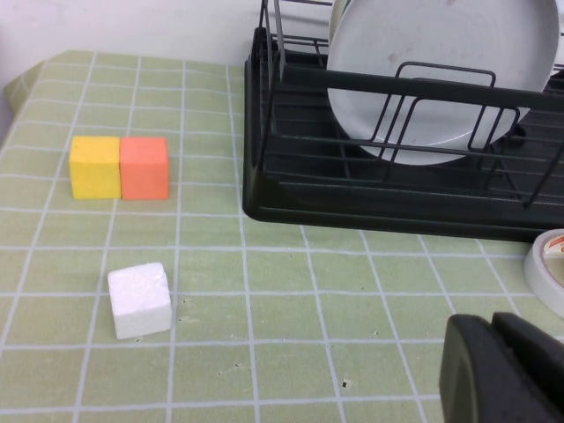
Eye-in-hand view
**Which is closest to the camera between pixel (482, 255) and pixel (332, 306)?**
pixel (332, 306)

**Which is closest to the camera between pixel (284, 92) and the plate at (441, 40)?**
the plate at (441, 40)

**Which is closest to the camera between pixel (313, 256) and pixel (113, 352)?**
pixel (113, 352)

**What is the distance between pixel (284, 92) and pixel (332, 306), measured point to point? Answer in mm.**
approx. 299 millimetres

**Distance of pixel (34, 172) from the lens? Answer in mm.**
approx. 467 millimetres

